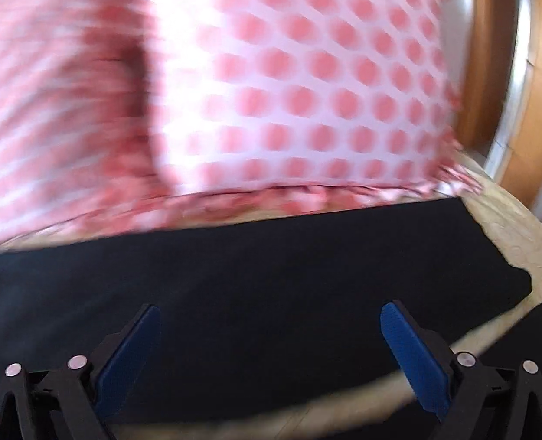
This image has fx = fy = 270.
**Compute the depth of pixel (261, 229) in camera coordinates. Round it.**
26 centimeters

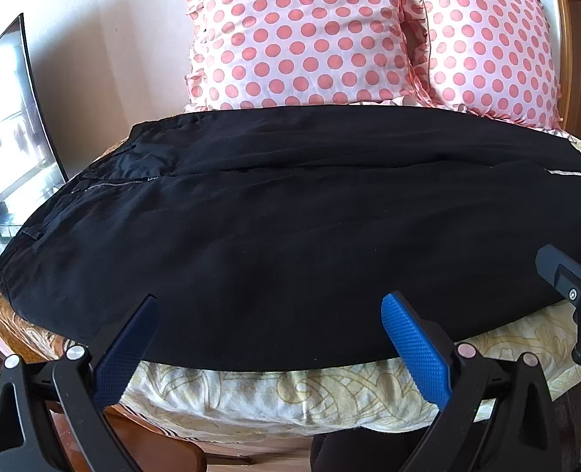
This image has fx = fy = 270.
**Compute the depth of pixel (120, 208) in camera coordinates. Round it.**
24 centimeters

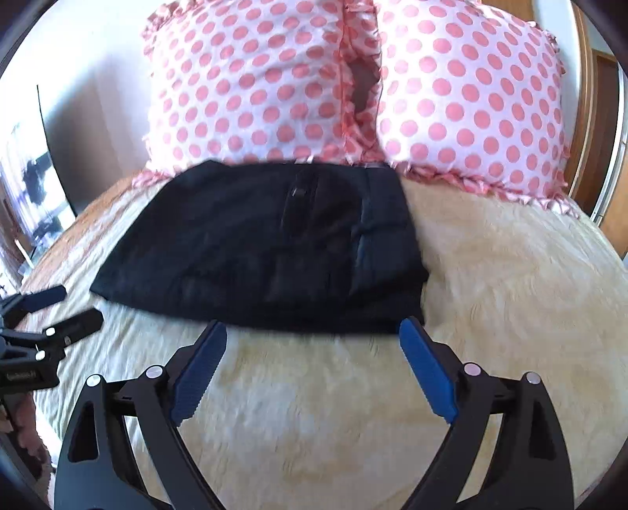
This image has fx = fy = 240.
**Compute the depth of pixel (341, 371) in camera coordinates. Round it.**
14 centimeters

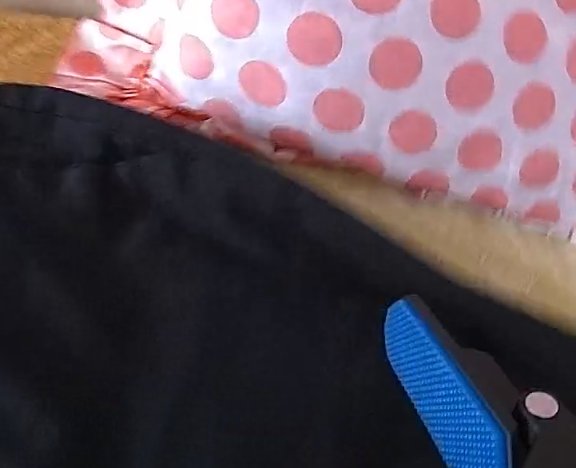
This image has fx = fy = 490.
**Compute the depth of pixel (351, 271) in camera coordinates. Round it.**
25 centimeters

